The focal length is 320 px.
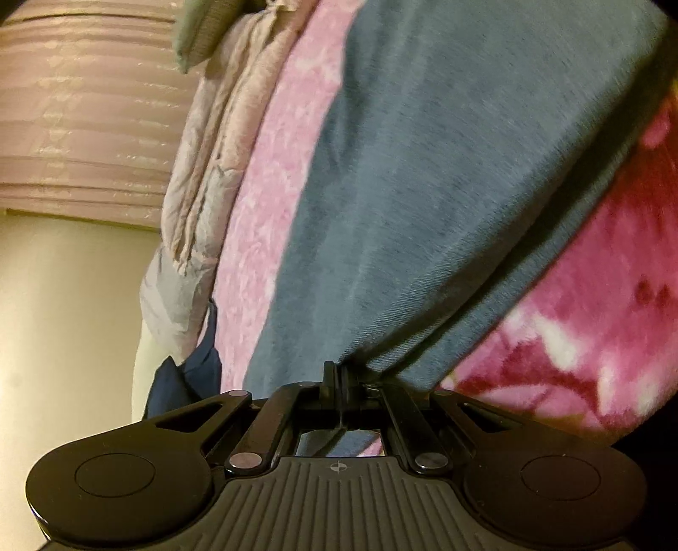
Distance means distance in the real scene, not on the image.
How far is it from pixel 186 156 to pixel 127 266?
146.5cm

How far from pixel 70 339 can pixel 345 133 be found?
180.4 cm

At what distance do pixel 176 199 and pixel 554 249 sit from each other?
2.725 feet

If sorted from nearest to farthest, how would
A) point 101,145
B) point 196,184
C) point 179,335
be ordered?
1. point 196,184
2. point 179,335
3. point 101,145

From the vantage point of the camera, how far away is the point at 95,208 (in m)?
1.597

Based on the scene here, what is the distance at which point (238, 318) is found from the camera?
0.538 metres

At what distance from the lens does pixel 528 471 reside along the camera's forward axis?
4.8cm

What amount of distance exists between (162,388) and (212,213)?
1.510ft

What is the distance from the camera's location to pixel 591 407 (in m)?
0.074

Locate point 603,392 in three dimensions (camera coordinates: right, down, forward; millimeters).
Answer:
(84, 32, 71)

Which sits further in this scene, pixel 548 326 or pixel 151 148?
pixel 151 148

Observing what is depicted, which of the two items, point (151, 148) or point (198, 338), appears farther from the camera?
point (151, 148)

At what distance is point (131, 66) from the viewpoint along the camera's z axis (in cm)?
112.2

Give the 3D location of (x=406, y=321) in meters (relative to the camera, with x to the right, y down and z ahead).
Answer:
(0.025, 0.010, 0.116)

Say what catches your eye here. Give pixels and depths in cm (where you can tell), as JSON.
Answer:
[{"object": "jeans", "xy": [445, 191]}, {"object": "blanket", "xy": [271, 191], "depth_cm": 45.9}]

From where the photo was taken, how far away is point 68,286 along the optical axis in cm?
137.0

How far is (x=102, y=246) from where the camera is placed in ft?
5.497

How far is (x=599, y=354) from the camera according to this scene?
0.246 ft
